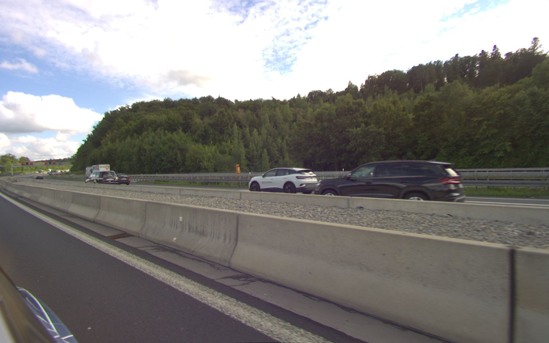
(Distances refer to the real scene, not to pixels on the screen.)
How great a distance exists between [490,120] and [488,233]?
44017 mm

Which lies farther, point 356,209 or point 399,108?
point 399,108

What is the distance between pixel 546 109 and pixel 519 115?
2.55m

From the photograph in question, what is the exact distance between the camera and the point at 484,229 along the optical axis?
146 inches

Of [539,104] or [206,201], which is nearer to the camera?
[206,201]

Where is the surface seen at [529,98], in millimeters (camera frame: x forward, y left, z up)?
(35076, -31905, 8619)

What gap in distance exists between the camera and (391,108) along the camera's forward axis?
46843 mm

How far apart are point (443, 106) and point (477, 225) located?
147ft

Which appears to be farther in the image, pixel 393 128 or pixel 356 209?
pixel 393 128

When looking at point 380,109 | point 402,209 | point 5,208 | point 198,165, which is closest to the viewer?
point 402,209

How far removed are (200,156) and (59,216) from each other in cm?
6689

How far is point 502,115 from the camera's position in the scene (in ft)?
123

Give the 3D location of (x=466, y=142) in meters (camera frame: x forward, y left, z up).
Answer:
(39.89, -27.49, 3.82)

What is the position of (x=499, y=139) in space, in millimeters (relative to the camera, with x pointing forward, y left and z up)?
(37016, -29707, 3938)

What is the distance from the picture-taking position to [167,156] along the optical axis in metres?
79.9

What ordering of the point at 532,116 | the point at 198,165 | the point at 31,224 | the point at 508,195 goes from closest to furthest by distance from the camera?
1. the point at 508,195
2. the point at 31,224
3. the point at 532,116
4. the point at 198,165

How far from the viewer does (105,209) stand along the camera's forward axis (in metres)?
8.93

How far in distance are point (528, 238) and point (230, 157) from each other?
77.3m

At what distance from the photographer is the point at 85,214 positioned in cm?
1006

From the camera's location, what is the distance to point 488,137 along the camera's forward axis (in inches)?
1531

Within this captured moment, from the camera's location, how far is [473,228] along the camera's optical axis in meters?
3.85

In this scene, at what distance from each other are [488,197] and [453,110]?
4540cm

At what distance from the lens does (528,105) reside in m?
34.4
